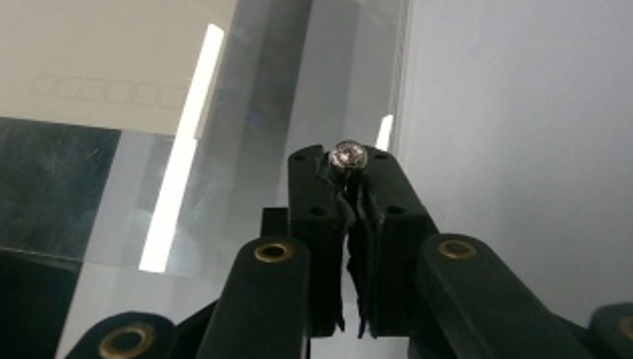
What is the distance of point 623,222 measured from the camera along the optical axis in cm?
8.8

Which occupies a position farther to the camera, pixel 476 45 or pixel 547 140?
pixel 476 45

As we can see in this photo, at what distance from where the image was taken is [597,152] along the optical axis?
97 millimetres

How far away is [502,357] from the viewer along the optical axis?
0.171ft

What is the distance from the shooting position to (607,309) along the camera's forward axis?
6.1cm

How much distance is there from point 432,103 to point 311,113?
0.222 feet

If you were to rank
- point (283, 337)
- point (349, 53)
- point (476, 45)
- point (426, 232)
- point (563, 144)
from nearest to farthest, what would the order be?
point (283, 337) → point (426, 232) → point (563, 144) → point (476, 45) → point (349, 53)

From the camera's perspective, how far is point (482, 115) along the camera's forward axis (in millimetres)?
124

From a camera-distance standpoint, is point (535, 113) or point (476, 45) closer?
point (535, 113)

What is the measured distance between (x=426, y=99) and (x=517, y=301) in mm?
93

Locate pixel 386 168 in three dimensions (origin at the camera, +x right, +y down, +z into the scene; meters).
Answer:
(0.016, -0.002, 0.102)

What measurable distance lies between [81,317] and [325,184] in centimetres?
36.9

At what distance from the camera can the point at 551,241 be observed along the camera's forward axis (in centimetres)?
9.8

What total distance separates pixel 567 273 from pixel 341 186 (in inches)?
2.05

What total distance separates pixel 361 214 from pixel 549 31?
0.236 feet

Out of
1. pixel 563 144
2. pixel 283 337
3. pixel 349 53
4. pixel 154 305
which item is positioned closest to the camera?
pixel 283 337

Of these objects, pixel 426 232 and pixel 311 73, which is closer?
pixel 426 232

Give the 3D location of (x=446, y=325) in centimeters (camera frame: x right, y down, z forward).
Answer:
(2.0, 2.2, 6.6)

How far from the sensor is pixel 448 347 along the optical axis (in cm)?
7.3

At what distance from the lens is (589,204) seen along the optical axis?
3.69 inches

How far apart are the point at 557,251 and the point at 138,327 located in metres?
0.09

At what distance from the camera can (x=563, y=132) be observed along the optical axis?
0.10 m

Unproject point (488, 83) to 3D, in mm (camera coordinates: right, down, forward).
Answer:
(49, -27, 126)
